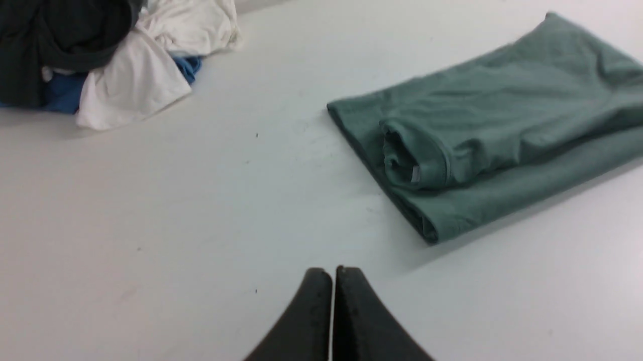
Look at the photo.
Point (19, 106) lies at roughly 0.597 metres from the camera.
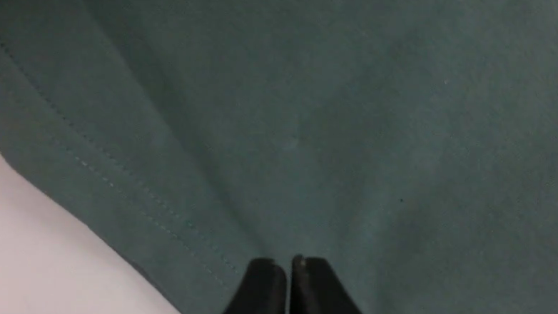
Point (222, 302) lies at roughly 0.200 metres from the camera.
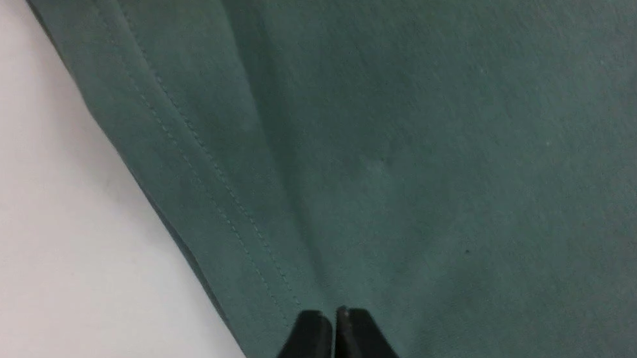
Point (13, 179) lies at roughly 0.177 metres from the camera.
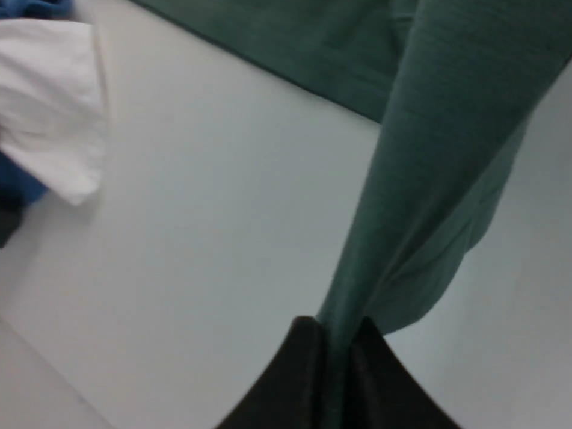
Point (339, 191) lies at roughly 0.312 metres from the camera.
